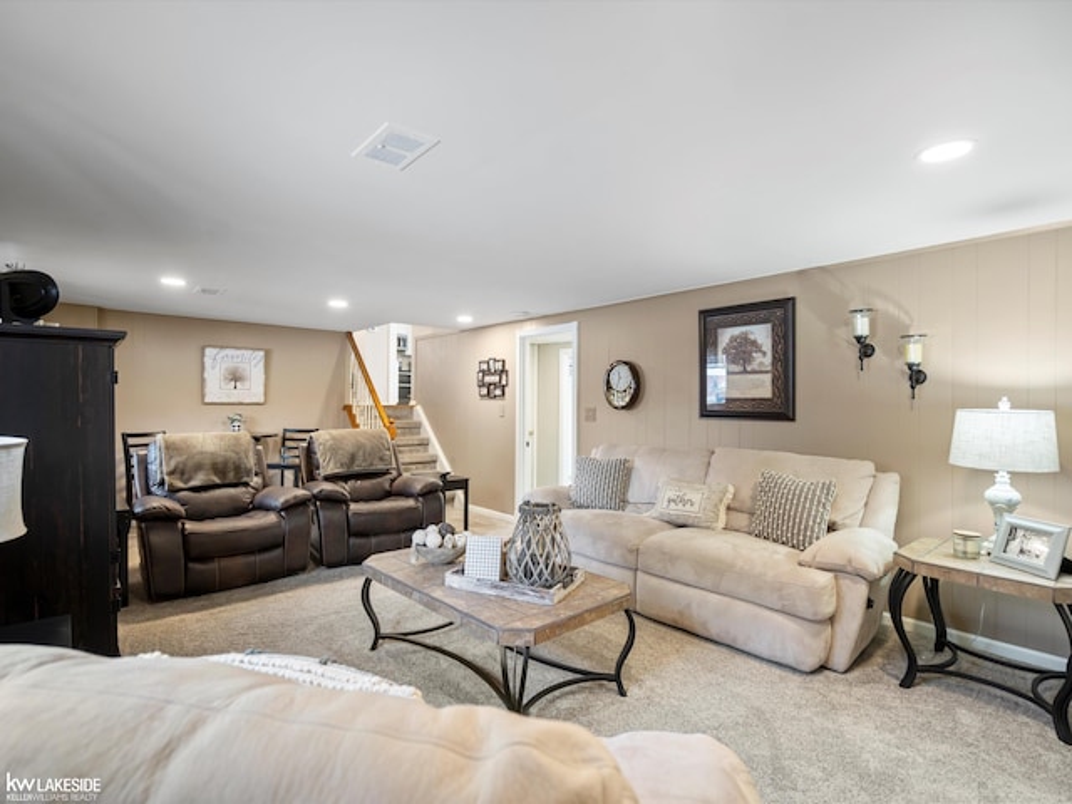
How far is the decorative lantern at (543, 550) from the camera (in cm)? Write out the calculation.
Edges: (538, 501), (539, 587)
Physical size ≈ 37.1 cm
Apparent size = sqrt((539 - 538)^2 + (587 - 501)^2) = 86 px
Focal length ≈ 550 px
Depth = focal length * physical size / apparent size = 550 * 37.1 / 86 = 237.3 cm
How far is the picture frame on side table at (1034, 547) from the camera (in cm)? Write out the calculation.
Edges: (995, 535), (1064, 554)
Physical size ≈ 31.2 cm
Apparent size = sqrt((1064 - 995)^2 + (554 - 535)^2) = 72 px
Depth = focal length * physical size / apparent size = 550 * 31.2 / 72 = 238.3 cm
